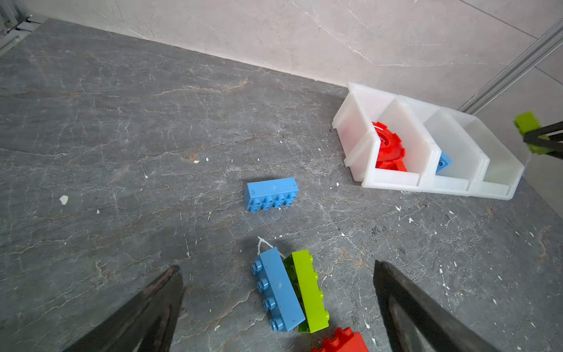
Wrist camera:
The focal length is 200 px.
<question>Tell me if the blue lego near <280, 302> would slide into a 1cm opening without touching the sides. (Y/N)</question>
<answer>N</answer>
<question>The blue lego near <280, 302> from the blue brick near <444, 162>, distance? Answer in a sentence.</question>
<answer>The Euclidean distance from the blue lego near <280, 302> to the blue brick near <444, 162> measures 36.0cm.</answer>
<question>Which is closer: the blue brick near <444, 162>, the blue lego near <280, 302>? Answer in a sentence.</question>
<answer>Checking the blue brick near <444, 162> against the blue lego near <280, 302>, the one with less depth is the blue lego.</answer>
